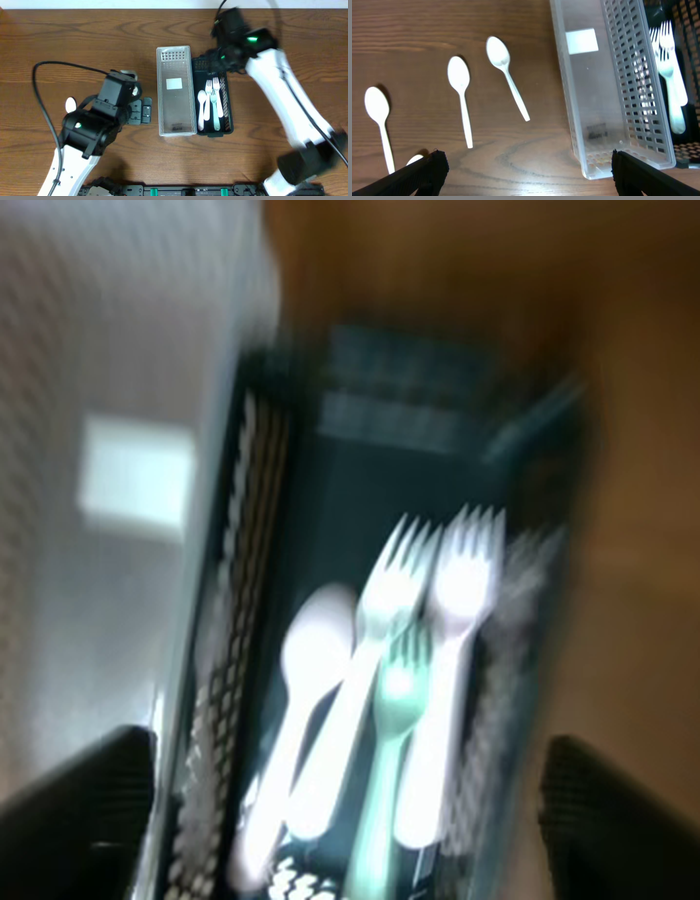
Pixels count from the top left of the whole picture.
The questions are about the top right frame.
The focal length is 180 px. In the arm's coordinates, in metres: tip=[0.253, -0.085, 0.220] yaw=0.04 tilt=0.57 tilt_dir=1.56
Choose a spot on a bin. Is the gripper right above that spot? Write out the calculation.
Bin: at (613, 86)
Where the gripper would land: (522, 130)
Error right in the image ≈ 0.172 m
Error up in the image ≈ 0.083 m
Image right, in the arm's axes = (cos(yaw), sin(yaw)) = (cos(0.04), sin(0.04)) = (0.999, 0.040)
Image up, in the arm's axes = (-sin(yaw), cos(yaw)) = (-0.040, 0.999)
Move = error right × image right + error up × image up = 0.172 × (0.999, 0.040) + 0.083 × (-0.040, 0.999) = (0.169, 0.090) m
New position = tip + move = (0.253, -0.085) + (0.169, 0.090) = (0.422, 0.005) m
Length of the move = √(0.169² + 0.090²) = 0.191 m
Lined up (within 0.02 m)? 0.191 ≥ 0.02, so no
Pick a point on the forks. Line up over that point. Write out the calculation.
Forks: at (671, 71)
Where the gripper would land: (522, 130)
Error right in the image ≈ 0.275 m
Error up in the image ≈ 0.111 m
Image right, in the arm's axes = (cos(yaw), sin(yaw)) = (cos(0.04), sin(0.04)) = (0.999, 0.040)
Image up, in the arm's axes = (-sin(yaw), cos(yaw)) = (-0.040, 0.999)
Move = error right × image right + error up × image up = 0.275 × (0.999, 0.040) + 0.111 × (-0.040, 0.999) = (0.270, 0.122) m
New position = tip + move = (0.253, -0.085) + (0.270, 0.122) = (0.523, 0.037) m
Length of the move = √(0.270² + 0.122²) = 0.296 m
Lined up before the move (within 0.02 m)? 0.296 ≥ 0.02, so no
